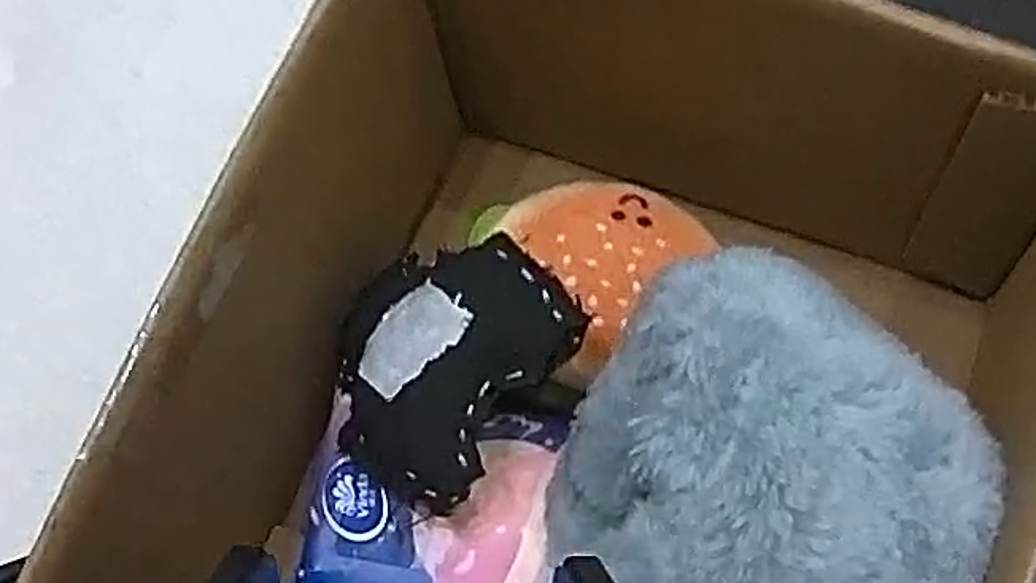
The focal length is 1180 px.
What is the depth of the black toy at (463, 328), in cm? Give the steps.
Actual size ~ 5.4 cm
Edge pixels: (362, 463), (522, 250)
Apparent size = sqrt((522 - 362)**2 + (463 - 250)**2) = 266 px
Depth = focal length * actual size / apparent size = 1180 * 5.4 / 266 = 24.0 cm
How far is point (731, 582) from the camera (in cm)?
16.4
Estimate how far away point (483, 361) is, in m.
0.23
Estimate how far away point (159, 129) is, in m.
0.34
